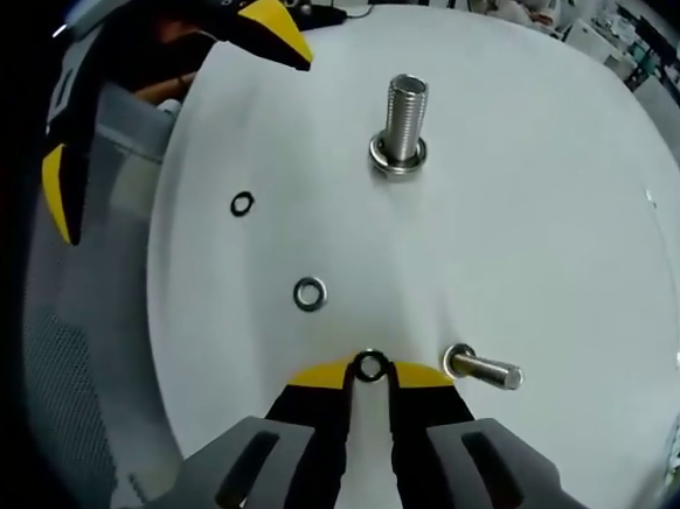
Give me the depth of the spot at pixel x=391, y=48.

Looking through the camera, the spot at pixel x=391, y=48 is about 20.5 cm away.

Can you tell if the spot at pixel x=305, y=187 is more than 7 cm away from the camera? Return a boolean.

true

the spot at pixel x=313, y=182 further than 20 cm from cam
Return a boolean.

false

Camera distance of the spot at pixel x=408, y=344?

The estimated depth of the spot at pixel x=408, y=344 from the camera is 12.3 cm.

Seen from the camera, which is farther off, the spot at pixel x=206, y=210 or the spot at pixel x=413, y=112?

In this photo, of the spot at pixel x=206, y=210 and the spot at pixel x=413, y=112, the more distant one is the spot at pixel x=206, y=210.

Can you measure the spot at pixel x=408, y=344 to the spot at pixel x=305, y=187?

The spot at pixel x=408, y=344 and the spot at pixel x=305, y=187 are 11.4 cm apart.

